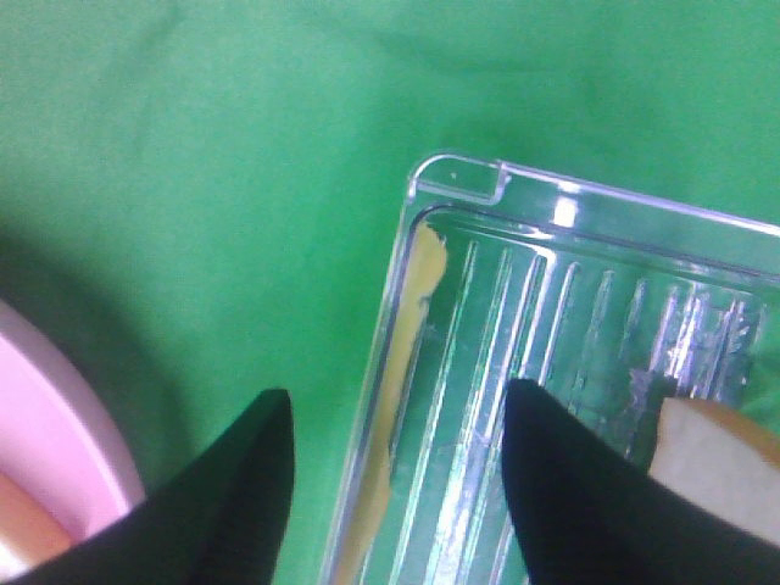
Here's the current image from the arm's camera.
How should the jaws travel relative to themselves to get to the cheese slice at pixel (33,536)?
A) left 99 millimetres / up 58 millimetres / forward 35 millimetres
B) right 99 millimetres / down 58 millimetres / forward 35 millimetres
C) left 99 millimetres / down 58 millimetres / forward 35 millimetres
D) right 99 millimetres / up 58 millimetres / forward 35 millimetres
C
